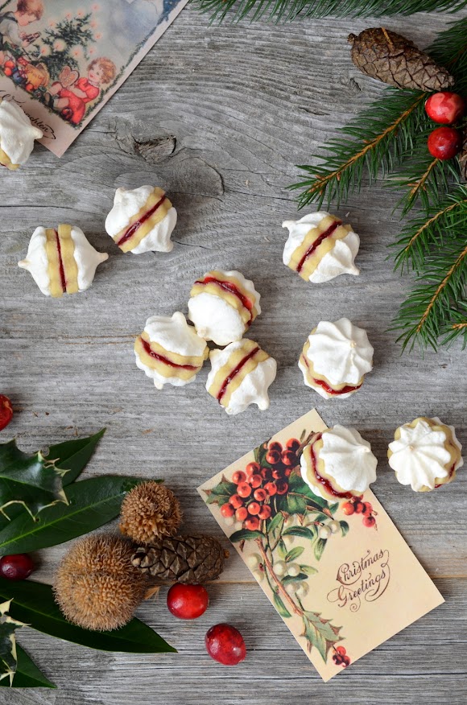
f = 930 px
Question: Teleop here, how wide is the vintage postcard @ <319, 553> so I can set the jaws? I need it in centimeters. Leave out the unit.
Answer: 8.1

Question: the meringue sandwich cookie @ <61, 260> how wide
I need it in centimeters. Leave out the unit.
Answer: 3.8

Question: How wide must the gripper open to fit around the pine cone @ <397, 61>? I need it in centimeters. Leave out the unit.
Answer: 2.4

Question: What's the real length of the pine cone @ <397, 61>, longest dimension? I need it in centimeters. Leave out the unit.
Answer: 5.6

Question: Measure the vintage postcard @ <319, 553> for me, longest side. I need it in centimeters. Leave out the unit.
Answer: 13.1

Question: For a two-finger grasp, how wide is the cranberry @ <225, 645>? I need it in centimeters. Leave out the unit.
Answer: 2.1

